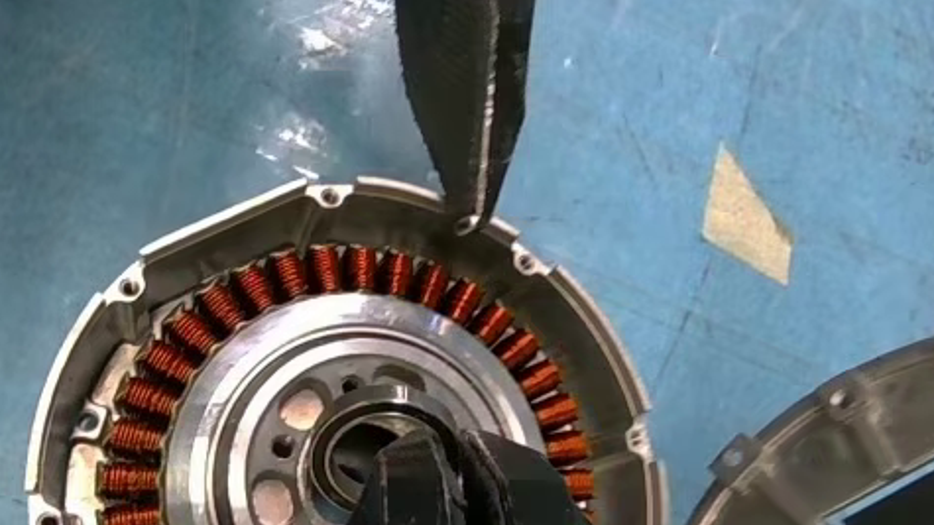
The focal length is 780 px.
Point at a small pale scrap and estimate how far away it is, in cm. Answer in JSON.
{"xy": [742, 227], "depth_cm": 18.2}
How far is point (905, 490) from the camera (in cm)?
9.5
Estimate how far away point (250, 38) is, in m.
0.163
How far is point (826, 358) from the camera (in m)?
0.175
